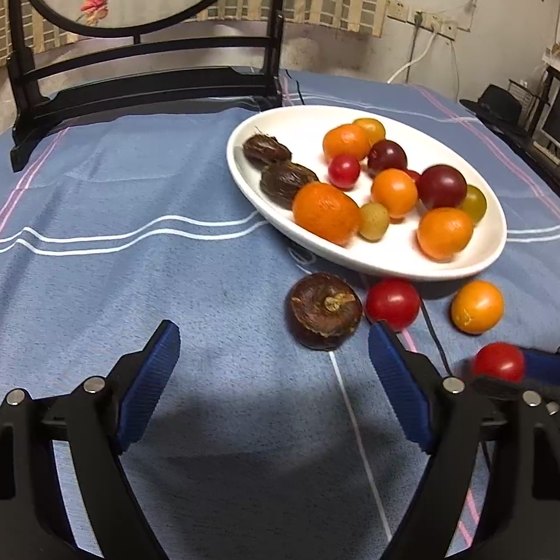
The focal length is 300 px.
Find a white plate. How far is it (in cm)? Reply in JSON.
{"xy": [300, 129], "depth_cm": 30.6}
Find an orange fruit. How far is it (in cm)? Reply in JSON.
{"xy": [327, 212], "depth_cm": 17.3}
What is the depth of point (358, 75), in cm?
97.5
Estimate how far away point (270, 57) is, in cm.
31.7
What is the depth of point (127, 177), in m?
0.249
